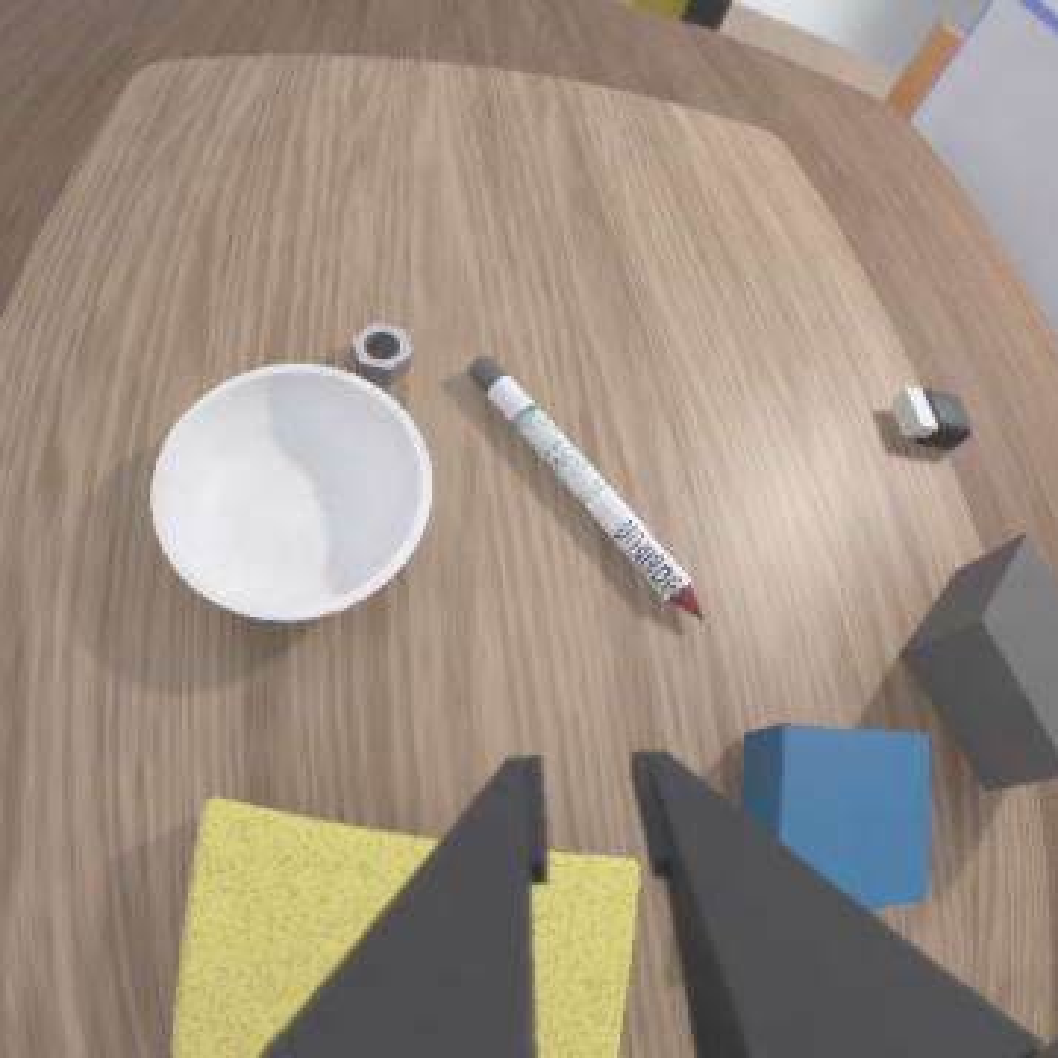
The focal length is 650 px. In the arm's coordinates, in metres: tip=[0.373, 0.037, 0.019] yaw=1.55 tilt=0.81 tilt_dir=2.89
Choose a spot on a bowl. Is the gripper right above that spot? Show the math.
Bowl: at (292, 492)
Where the gripper would land, going straight down: (477, 785)
Gap right in the picture: about -0.060 m
Gap up in the picture: about 0.086 m
Picture right, in the arm's axes = (cos(yaw), sin(yaw)) = (cos(1.55), sin(1.55)) = (0.021, 1.000)
Picture up, in the arm's axes = (-sin(yaw), cos(yaw)) = (-1.000, 0.021)
Move = gap right * picture right + gap up * picture up = -0.060 * (0.021, 1.000) + 0.086 * (-1.000, 0.021) = (-0.087, -0.058) m
Target = tip + move = (0.373, 0.037) + (-0.087, -0.058) = (0.286, -0.021) m
Distance to move = sqrt((-0.087)^2 + (-0.058)^2) = 0.105 m
Lined up (within 0.02 m)? 0.105 >= 0.02, so no
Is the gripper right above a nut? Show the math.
Nut: at (389, 345)
Where the gripper would land, going straight down: (477, 785)
Gap right in the picture: about -0.034 m
Gap up in the picture: about 0.148 m
Picture right, in the arm's axes = (cos(yaw), sin(yaw)) = (cos(1.55), sin(1.55)) = (0.021, 1.000)
Picture up, in the arm's axes = (-sin(yaw), cos(yaw)) = (-1.000, 0.021)
Move = gap right * picture right + gap up * picture up = -0.034 * (0.021, 1.000) + 0.148 * (-1.000, 0.021) = (-0.149, -0.031) m
Target = tip + move = (0.373, 0.037) + (-0.149, -0.031) = (0.224, 0.006) m
Distance to move = sqrt((-0.149)^2 + (-0.031)^2) = 0.152 m
Lined up (within 0.02 m)? 0.152 >= 0.02, so no
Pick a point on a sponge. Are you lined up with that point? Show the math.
Sponge: at (321, 897)
Where the gripper would land, going straight down: (477, 785)
Gap right in the picture: about -0.041 m
Gap up in the picture: about -0.030 m
Picture right, in the arm's axes = (cos(yaw), sin(yaw)) = (cos(1.55), sin(1.55)) = (0.021, 1.000)
Picture up, in the arm's axes = (-sin(yaw), cos(yaw)) = (-1.000, 0.021)
Move = gap right * picture right + gap up * picture up = -0.041 * (0.021, 1.000) + (-0.030) * (-1.000, 0.021) = (0.029, -0.042) m
Target = tip + move = (0.373, 0.037) + (0.029, -0.042) = (0.402, -0.005) m
Distance to move = sqrt(0.029^2 + (-0.042)^2) = 0.051 m
Lined up (within 0.02 m)? 0.051 >= 0.02, so no
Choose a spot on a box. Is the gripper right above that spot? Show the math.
Box: at (844, 803)
Where the gripper would land, going straight down: (477, 785)
Gap right in the picture: about 0.110 m
Gap up in the picture: about -0.015 m
Picture right, in the arm's axes = (cos(yaw), sin(yaw)) = (cos(1.55), sin(1.55)) = (0.021, 1.000)
Picture up, in the arm's axes = (-sin(yaw), cos(yaw)) = (-1.000, 0.021)
Move = gap right * picture right + gap up * picture up = 0.110 * (0.021, 1.000) + (-0.015) * (-1.000, 0.021) = (0.017, 0.110) m
Target = tip + move = (0.373, 0.037) + (0.017, 0.110) = (0.390, 0.147) m
Distance to move = sqrt(0.017^2 + 0.110^2) = 0.111 m
Lined up (within 0.02 m)? 0.111 >= 0.02, so no
